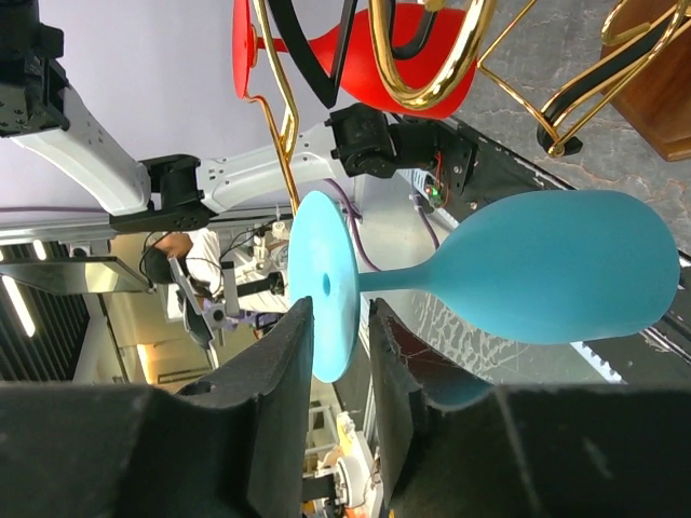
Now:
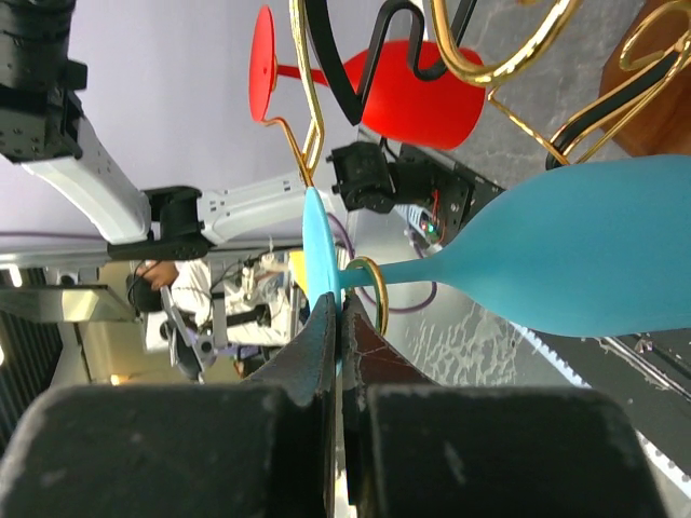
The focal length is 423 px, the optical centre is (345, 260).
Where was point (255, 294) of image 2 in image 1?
[268, 262]
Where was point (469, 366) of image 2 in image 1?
[473, 331]
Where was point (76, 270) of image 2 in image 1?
[87, 243]
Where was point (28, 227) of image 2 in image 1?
[38, 202]
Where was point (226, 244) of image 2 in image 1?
[228, 213]
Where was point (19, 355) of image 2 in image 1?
[49, 326]
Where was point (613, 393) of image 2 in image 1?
[614, 356]
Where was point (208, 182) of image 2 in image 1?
[208, 151]
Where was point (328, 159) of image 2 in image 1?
[327, 124]
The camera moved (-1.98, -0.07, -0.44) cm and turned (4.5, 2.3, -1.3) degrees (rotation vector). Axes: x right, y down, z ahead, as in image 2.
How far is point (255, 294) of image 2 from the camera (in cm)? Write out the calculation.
Same point in image 1: (268, 262)
Lens distortion: small
Without the rotation = (268, 262) rotated by (-4.5, -2.3, 1.3) degrees = (250, 293)
Shift in x = 250 − 255 = -5 px, too small to triangulate
Depth ≈ 151.0 cm
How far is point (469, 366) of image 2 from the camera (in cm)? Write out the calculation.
Same point in image 1: (473, 331)
Lens distortion: small
Without the rotation = (473, 331) rotated by (-4.5, -2.3, 1.3) degrees = (455, 367)
Shift in x = 455 − 469 = -14 px
Pixels from centre = 455 − 345 = 110 px
Depth = (focal length × move right − pixels from centre × move ahead) / shift = (423 × (-1.98) − 110 × (-0.44)) / (-14) = (-837.54 − (-48.4)) / (-14) = -789.14 / (-14) = 56.4 cm
